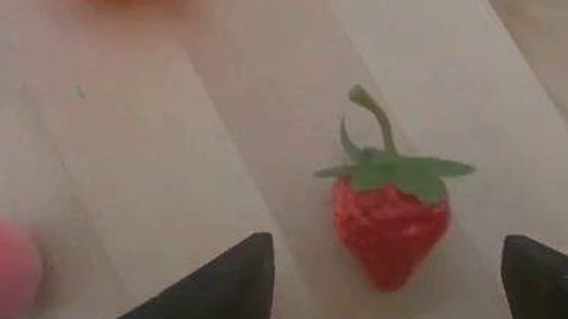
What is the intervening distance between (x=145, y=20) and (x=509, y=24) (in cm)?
11.8

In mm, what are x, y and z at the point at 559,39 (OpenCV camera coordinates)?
(90, -40, 149)

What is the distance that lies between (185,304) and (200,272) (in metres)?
0.01

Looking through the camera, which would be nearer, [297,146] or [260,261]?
[260,261]

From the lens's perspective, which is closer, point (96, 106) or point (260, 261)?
point (260, 261)

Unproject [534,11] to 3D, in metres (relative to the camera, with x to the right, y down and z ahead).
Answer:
(0.083, -0.049, 0.152)

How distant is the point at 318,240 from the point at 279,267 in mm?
14

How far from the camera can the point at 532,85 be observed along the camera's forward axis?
14.7 centimetres

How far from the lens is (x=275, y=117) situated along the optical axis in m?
0.15

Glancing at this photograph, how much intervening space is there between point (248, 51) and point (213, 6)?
1.9 centimetres

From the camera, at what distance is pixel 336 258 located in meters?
0.14

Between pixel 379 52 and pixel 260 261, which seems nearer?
pixel 260 261

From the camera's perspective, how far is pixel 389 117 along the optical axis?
0.15 m

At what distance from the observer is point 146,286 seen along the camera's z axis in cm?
14.6

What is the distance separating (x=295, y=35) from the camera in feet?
0.52

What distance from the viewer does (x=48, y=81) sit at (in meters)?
0.16

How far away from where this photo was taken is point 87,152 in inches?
6.14

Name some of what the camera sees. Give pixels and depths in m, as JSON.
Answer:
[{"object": "strawberry", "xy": [391, 216], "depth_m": 0.115}]
